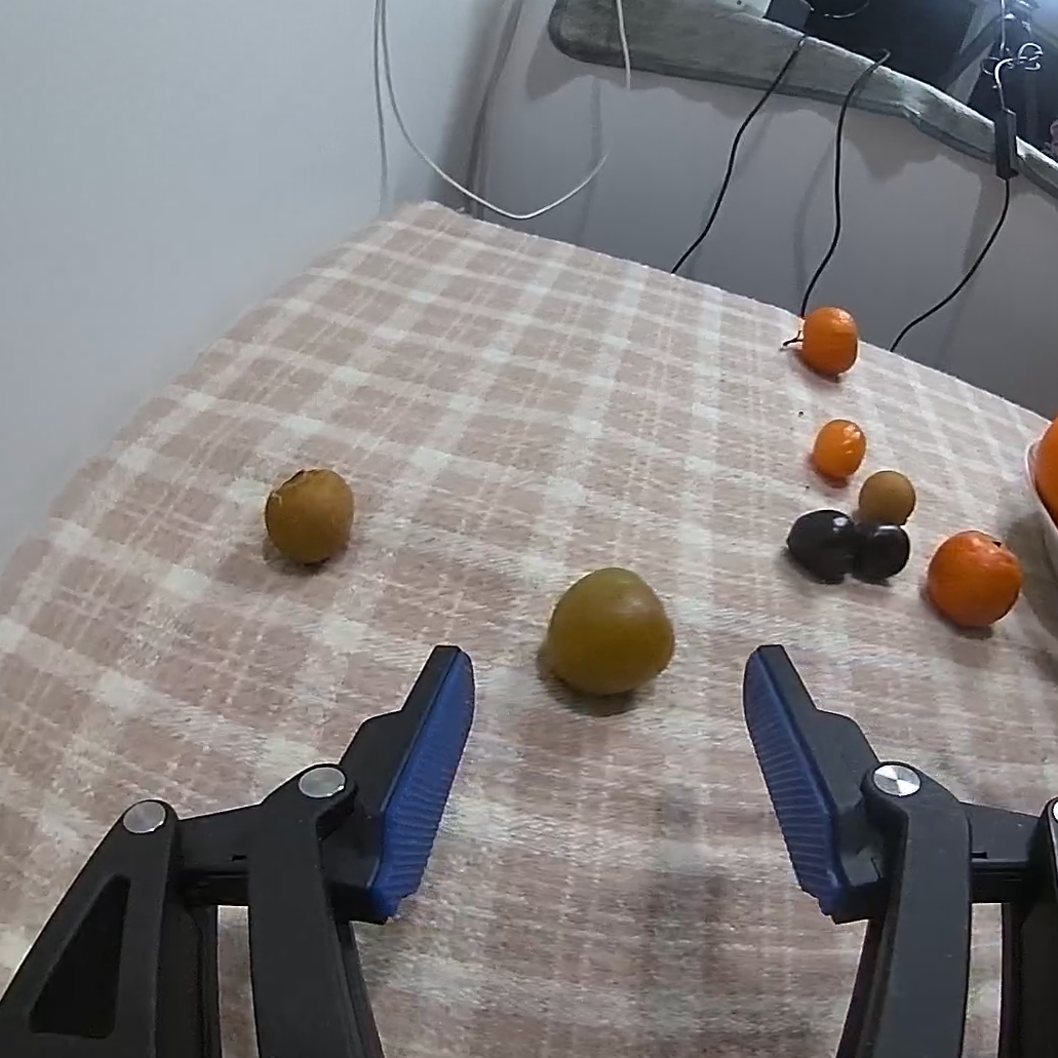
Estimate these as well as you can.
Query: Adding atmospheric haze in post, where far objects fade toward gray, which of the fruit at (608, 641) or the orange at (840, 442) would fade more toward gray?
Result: the orange
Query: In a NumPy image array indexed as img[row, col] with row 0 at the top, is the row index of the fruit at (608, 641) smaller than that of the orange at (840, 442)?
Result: no
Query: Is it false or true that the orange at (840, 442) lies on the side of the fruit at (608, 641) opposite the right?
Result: false
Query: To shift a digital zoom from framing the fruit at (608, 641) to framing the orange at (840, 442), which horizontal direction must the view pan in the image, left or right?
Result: right
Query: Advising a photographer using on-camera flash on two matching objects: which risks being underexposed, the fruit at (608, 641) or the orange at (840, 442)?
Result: the orange
